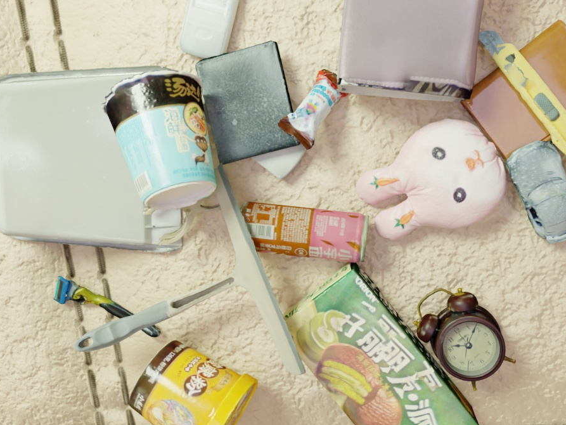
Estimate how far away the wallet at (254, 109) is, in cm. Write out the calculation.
Edge pixels: (234, 51), (260, 155)
Physical size across the view ≈ 12.1 cm
Size in the image = sqrt((260 - 234)^2 + (155 - 51)^2) = 107 px
Focal length ≈ 580 px
Depth = focal length * physical size / size in the image = 580 * 12.1 / 107 = 65.6 cm
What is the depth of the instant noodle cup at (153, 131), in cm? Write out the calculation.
Edge pixels: (146, 72), (168, 209)
Physical size across the view ≈ 14.8 cm
Size in the image = sqrt((168 - 146)^2 + (209 - 72)^2) = 139 px
Depth = focal length * physical size / size in the image = 580 * 14.8 / 139 = 61.8 cm
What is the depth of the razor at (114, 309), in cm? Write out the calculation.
Edge pixels: (55, 288), (159, 329)
Physical size across the view ≈ 14.1 cm
Size in the image = sqrt((159 - 55)^2 + (329 - 288)^2) = 112 px
Depth = focal length * physical size / size in the image = 580 * 14.1 / 112 = 73.0 cm
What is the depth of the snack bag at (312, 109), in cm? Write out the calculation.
Edge pixels: (336, 75), (289, 134)
Physical size across the view ≈ 8.4 cm
Size in the image = sqrt((336 - 289)^2 + (134 - 75)^2) = 75 px
Depth = focal length * physical size / size in the image = 580 * 8.4 / 75 = 65.0 cm
